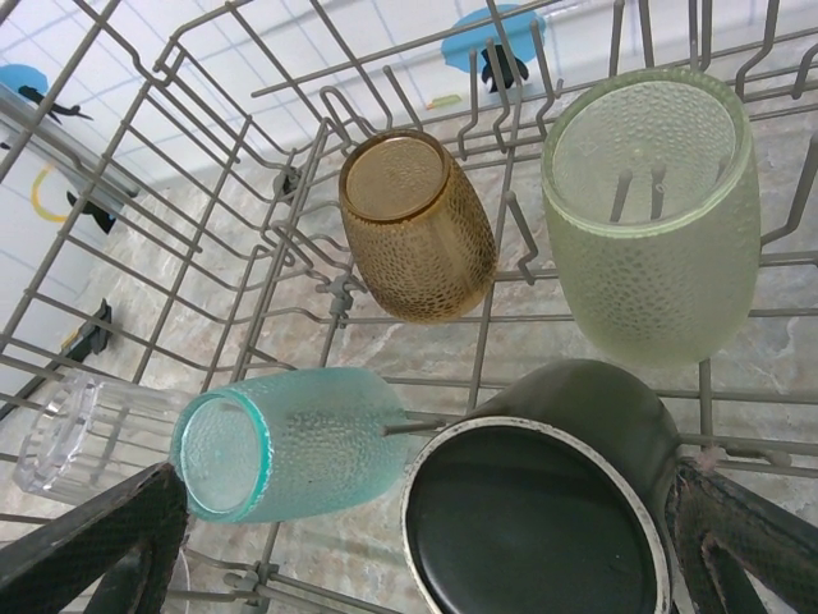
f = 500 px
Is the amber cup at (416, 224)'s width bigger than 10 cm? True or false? False
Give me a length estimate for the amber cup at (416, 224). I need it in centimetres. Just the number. 9.6
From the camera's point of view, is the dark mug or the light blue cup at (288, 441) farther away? light blue cup
